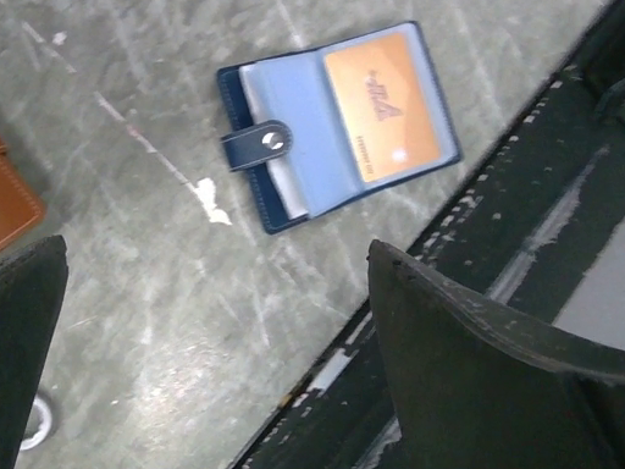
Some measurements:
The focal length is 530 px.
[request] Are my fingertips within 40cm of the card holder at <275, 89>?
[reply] yes
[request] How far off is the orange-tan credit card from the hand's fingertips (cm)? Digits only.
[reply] 22.5
